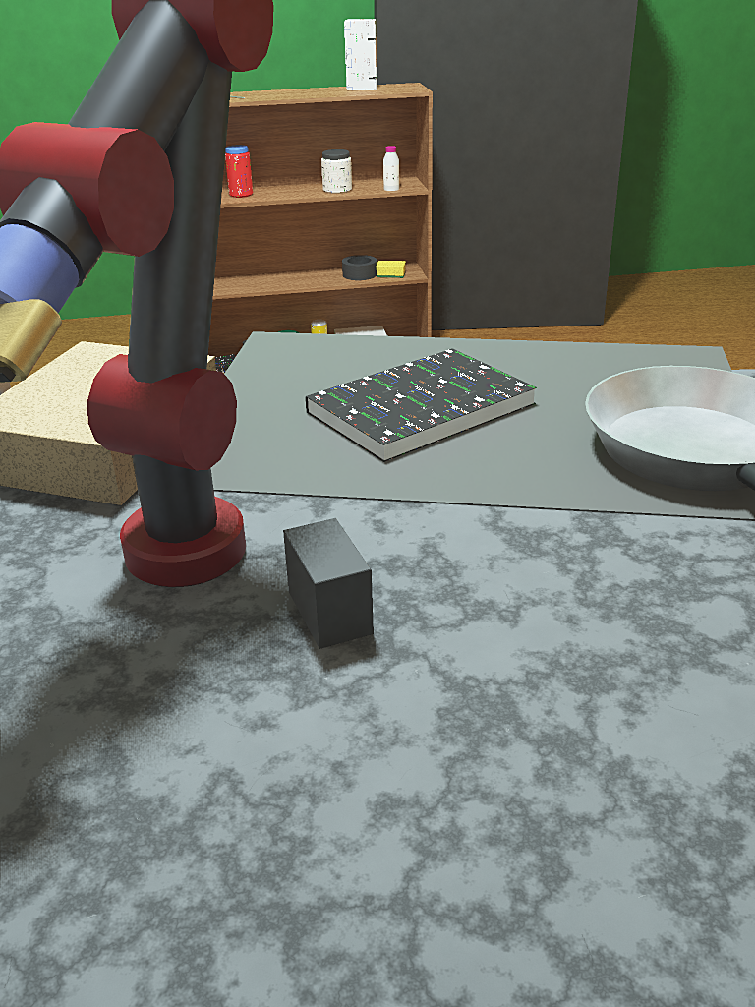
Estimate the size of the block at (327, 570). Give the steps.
Actual size ≈ 10.6 cm
Opposite edges: (315, 522), (345, 641)
Size in the image = √((345 − 315)² + (641 − 522)²) = 123 px
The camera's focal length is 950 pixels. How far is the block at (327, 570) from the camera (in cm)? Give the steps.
Distance = focal length × actual size / size in the image = 950 × 10.6 / 123 = 81.9 cm
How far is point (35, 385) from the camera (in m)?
1.073
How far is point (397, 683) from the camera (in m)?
0.747
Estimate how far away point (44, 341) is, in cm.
60.3
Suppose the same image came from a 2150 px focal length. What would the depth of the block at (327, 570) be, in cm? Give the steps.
Distance = focal length × actual size / size in the image = 2150 × 10.6 / 123 = 185.3 cm
